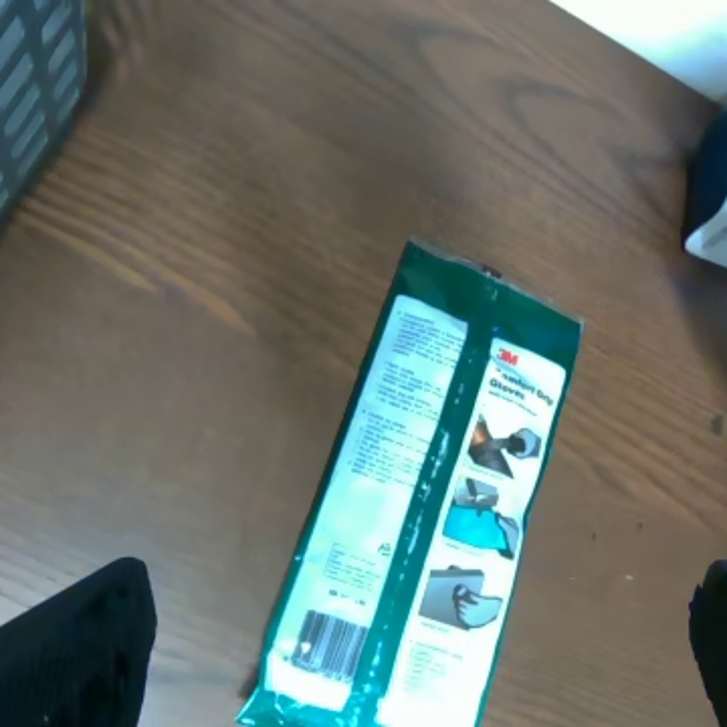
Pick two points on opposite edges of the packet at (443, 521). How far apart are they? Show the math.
True size: about 13.0 cm
Endpoints: (322, 481), (521, 548)
Size in the image = sqrt((521 - 322)^2 + (548 - 481)^2) = 210 px
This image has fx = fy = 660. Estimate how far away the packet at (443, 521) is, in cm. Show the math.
Distance = focal length * true size / size in the image = 660 * 13.0 / 210 = 40.9 cm
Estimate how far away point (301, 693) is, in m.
0.352
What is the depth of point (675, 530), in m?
0.462
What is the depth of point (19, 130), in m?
0.289
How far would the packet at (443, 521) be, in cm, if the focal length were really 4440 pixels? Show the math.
Distance = focal length * true size / size in the image = 4440 * 13.0 / 210 = 274.9 cm
